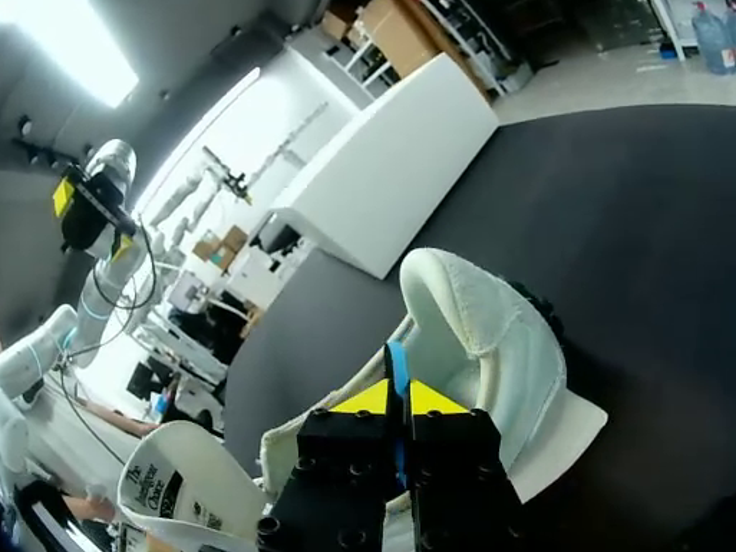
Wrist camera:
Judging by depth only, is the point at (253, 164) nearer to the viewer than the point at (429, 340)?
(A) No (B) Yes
(A) No

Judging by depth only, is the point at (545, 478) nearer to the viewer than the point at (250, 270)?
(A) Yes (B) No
(A) Yes

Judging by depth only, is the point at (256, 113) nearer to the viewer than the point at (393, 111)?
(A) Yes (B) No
(B) No

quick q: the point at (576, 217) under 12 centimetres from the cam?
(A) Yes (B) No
(B) No

